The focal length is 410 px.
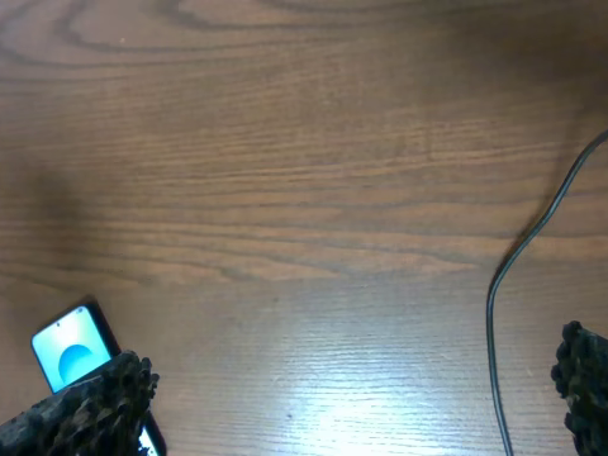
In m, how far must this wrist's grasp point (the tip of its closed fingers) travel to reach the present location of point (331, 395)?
0.25

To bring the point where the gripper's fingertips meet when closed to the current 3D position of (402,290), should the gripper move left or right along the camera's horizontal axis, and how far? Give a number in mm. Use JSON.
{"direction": "right", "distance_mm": 69}

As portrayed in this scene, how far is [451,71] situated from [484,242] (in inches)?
5.26

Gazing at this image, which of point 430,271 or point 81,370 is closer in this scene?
point 430,271

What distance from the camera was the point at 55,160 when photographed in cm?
40.7

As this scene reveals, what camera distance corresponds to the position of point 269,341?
0.34 m

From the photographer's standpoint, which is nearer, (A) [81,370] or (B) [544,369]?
(B) [544,369]

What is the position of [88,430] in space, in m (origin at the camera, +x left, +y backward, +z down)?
(0.038, -0.076, 0.036)

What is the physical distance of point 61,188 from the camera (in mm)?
404

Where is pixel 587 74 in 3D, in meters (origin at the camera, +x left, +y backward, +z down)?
(-0.206, -0.280, -0.112)

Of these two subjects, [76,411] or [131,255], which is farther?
[131,255]

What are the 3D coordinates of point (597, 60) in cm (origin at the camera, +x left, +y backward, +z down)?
(-21.3, -27.8, -12.2)

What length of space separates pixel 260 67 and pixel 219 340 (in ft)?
0.77

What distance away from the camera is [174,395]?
1.203 feet

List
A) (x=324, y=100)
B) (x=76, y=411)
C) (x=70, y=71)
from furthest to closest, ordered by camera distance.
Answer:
(x=70, y=71) → (x=324, y=100) → (x=76, y=411)

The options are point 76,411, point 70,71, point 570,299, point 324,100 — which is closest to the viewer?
point 76,411

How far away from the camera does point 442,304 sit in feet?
1.00

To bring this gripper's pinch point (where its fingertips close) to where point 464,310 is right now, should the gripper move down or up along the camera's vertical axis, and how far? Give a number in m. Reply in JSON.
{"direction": "down", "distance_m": 0.028}

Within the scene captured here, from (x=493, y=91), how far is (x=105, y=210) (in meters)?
0.35

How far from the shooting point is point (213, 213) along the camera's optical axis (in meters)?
0.36

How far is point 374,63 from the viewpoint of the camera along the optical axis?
32.4cm

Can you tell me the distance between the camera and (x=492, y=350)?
29.4cm

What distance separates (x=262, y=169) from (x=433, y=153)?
14.0 centimetres

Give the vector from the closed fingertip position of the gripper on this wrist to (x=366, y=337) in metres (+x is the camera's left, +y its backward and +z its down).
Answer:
(-0.042, -0.226, 0.052)

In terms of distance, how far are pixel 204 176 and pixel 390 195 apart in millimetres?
161

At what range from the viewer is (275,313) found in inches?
13.47

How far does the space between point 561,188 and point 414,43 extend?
0.16 metres
